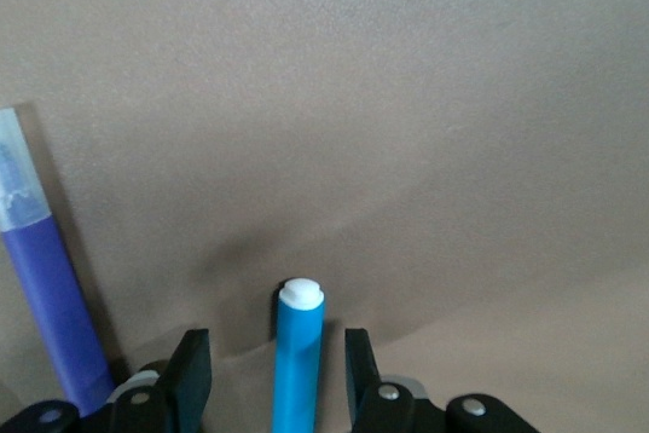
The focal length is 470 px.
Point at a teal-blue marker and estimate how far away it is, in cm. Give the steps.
Position in the image: (297, 373)
Opposite edges: (274, 373), (319, 376)
Span in the image = √((319 − 274)² + (376 − 373)²) = 45 px
Physical span ≈ 1.6 cm
Distance from the camera = focal length × physical span ÷ span in the image = 470 × 1.6 ÷ 45 = 16.7 cm
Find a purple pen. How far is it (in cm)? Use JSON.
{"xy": [40, 265], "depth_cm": 14.4}
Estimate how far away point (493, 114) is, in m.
0.157
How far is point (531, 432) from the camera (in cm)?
9.8
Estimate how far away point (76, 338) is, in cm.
15.1
